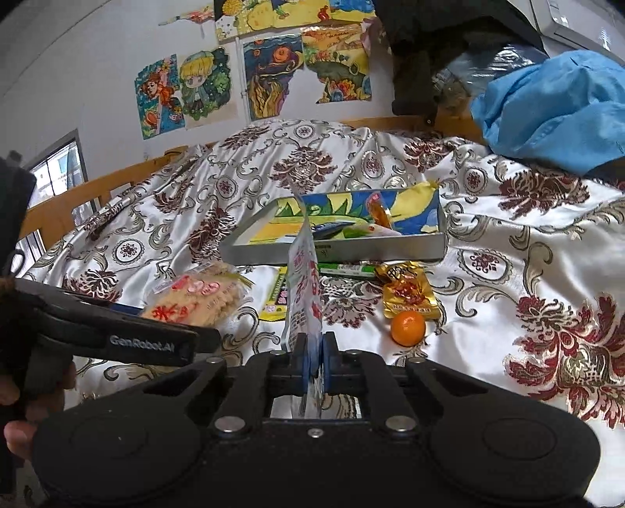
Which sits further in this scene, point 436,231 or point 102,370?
point 436,231

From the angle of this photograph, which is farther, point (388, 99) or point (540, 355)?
point (388, 99)

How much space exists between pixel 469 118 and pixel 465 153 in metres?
0.221

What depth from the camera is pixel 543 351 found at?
0.192 m

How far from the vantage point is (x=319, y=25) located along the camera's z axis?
36.31 inches

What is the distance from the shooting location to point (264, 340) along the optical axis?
29.5 cm

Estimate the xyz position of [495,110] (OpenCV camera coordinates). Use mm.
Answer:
(414, -368, 505)

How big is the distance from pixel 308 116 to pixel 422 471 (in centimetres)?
129.1

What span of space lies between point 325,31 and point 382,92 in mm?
371

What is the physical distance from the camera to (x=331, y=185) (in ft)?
2.219

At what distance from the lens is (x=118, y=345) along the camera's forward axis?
0.106 m

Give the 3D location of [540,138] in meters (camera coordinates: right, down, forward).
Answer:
(0.395, -0.230, 0.362)

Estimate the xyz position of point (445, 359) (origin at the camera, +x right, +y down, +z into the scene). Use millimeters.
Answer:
(110, 77, 224)

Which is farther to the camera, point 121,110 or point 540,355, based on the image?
point 121,110

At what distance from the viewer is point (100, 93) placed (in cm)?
101.8

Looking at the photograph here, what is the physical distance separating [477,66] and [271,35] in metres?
0.851

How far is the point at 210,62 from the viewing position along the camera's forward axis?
3.280 feet

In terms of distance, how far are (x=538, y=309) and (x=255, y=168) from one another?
2.323 ft

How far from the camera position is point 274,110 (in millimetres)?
1116

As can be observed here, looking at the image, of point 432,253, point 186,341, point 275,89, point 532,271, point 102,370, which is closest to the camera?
point 186,341

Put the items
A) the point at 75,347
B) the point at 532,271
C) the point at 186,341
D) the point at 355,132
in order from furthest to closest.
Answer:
1. the point at 355,132
2. the point at 532,271
3. the point at 186,341
4. the point at 75,347

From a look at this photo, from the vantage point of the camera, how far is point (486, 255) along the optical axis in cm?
33.2

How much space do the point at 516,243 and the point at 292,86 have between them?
1123 mm
